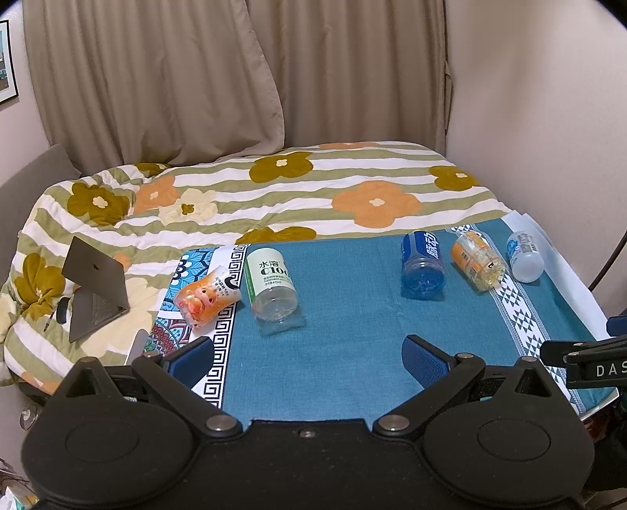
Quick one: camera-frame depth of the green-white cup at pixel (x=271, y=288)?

It's about 36.0 cm away.

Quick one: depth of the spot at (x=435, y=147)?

It's about 139.5 cm away.

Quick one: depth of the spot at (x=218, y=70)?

It's about 107.8 cm away.

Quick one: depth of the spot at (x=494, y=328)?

It's about 34.6 cm away.

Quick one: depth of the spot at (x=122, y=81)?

It's about 102.1 cm away.

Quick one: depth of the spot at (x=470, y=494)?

It's about 3.5 cm away.

